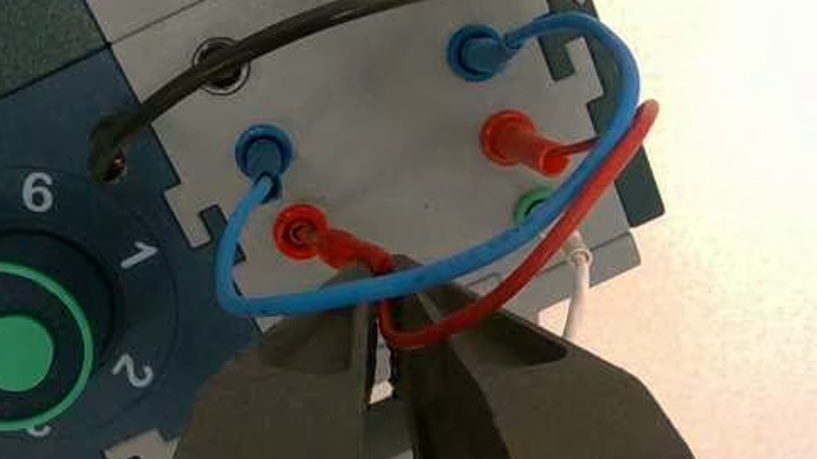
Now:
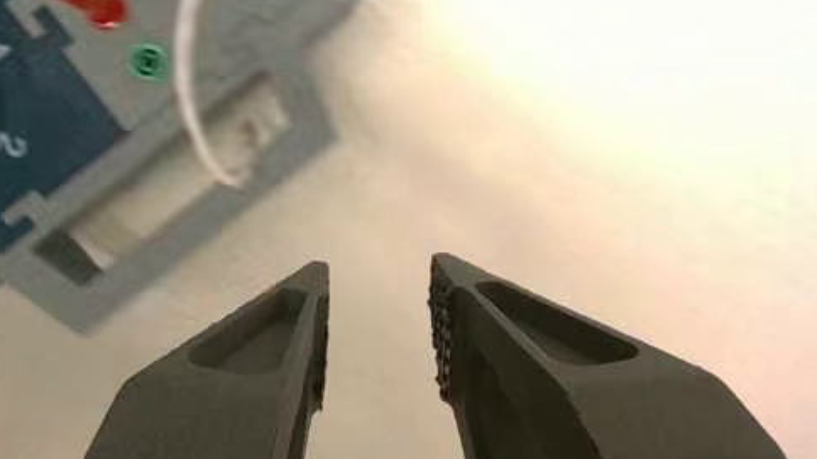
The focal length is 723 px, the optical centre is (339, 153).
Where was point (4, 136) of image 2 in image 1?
[128, 360]
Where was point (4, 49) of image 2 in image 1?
[151, 251]
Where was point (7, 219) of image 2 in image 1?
[112, 457]
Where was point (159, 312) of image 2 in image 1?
hidden
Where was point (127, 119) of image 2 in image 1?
hidden
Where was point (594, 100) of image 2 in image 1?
[779, 323]
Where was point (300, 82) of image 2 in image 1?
hidden
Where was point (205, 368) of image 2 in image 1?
on the gripper
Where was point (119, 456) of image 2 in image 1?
on the gripper
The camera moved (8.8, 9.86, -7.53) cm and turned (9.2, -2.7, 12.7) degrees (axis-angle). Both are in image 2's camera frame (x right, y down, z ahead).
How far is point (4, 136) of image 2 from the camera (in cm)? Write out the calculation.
Match in image 1: (128, 360)
Lens distortion: small
Corrected for the turn = (128, 360) rotated by (-9.2, 2.7, -12.7) degrees = (218, 530)
Parallax in y = 530 - 136 = 394 px
Pixels from centre = 530 - 153 = 377 px
Depth = (focal length × move down - pixels from centre × move ahead) / parallax = (723 × 9.86 - 377 × (-7.53)) / 394 = (7128.78 - (-2838.81)) / 394 = 9967.59 / 394 = 25.3 cm
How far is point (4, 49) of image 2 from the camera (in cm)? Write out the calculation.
Match in image 1: (151, 251)
Lens distortion: small
Corrected for the turn = (151, 251) rotated by (-9.2, 2.7, -12.7) degrees = (220, 407)
Parallax in y = 407 - 49 = 358 px
Pixels from centre = 407 - 153 = 254 px
Depth = (focal length × move down - pixels from centre × move ahead) / parallax = (723 × 9.86 - 254 × (-7.53)) / 358 = (7128.78 - (-1912.62)) / 358 = 9041.4 / 358 = 25.3 cm
